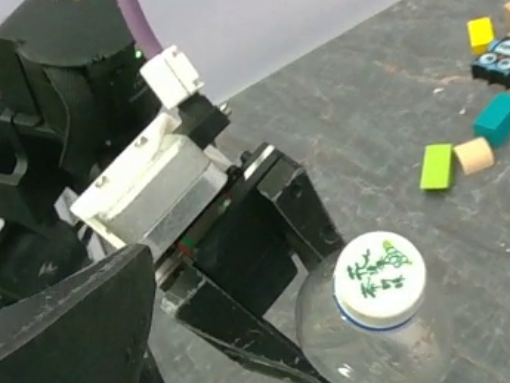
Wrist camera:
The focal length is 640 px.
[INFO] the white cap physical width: 29 millimeters
